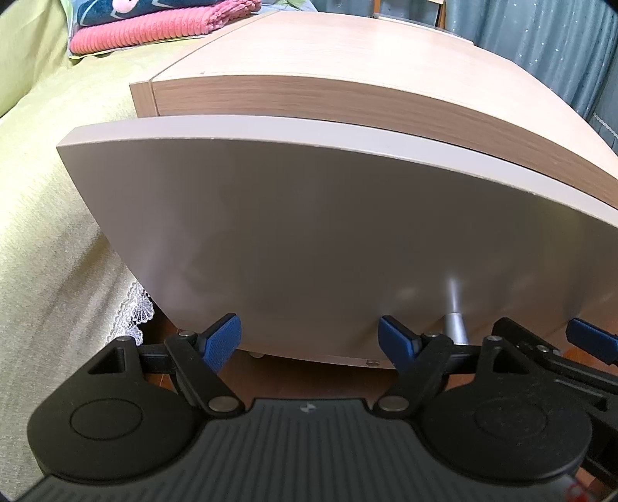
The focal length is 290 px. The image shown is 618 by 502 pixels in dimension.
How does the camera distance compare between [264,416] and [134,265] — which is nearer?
[264,416]

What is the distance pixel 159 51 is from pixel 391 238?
2.226 ft

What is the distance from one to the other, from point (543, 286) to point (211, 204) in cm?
15.0

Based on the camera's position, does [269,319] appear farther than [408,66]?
Yes

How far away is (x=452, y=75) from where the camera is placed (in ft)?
0.400

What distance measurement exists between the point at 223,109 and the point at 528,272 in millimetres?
150

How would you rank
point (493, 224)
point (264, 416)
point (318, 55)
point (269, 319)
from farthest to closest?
point (269, 319), point (318, 55), point (493, 224), point (264, 416)

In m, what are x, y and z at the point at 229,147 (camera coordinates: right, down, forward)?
(-0.023, -0.032, 0.075)

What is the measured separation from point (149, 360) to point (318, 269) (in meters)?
0.073

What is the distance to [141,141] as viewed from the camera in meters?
0.075

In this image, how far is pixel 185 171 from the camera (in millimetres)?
84

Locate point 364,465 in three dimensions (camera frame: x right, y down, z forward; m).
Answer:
(0.010, 0.038, 0.043)

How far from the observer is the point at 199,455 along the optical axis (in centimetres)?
4.4

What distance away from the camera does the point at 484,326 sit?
140 millimetres

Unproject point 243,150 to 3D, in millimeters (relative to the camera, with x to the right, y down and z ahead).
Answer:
(-19, -31, 76)

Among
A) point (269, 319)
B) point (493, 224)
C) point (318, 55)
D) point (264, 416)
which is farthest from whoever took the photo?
point (269, 319)

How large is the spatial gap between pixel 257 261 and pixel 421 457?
0.093 meters

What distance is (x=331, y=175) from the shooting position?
3.11 inches

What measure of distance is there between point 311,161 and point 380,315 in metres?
0.090

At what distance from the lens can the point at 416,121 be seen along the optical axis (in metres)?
0.104

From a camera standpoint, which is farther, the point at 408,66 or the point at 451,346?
the point at 408,66

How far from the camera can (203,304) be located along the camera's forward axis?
0.156 m

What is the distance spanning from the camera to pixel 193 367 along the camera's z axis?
7.6cm
